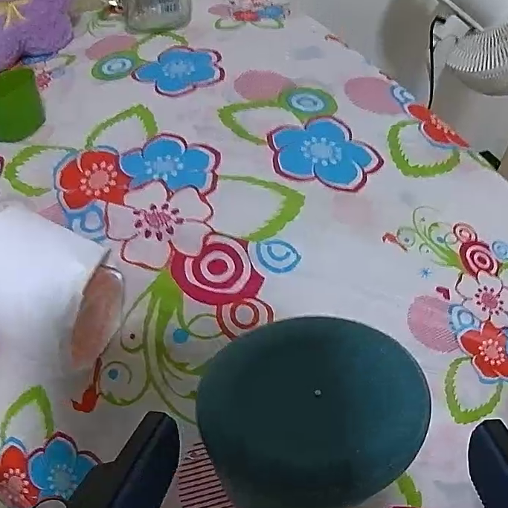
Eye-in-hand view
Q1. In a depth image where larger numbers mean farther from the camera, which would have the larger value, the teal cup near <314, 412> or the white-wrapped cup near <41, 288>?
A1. The white-wrapped cup

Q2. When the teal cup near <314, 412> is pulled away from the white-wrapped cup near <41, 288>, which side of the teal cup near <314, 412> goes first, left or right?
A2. Right

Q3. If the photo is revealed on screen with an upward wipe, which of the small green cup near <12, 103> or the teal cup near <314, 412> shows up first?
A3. The teal cup

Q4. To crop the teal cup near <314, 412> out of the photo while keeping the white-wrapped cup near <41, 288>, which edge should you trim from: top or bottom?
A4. Bottom

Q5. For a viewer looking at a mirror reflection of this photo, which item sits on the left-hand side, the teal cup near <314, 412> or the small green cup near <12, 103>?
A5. The teal cup

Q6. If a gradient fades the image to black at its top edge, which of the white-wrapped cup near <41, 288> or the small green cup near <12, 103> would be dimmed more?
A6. The small green cup

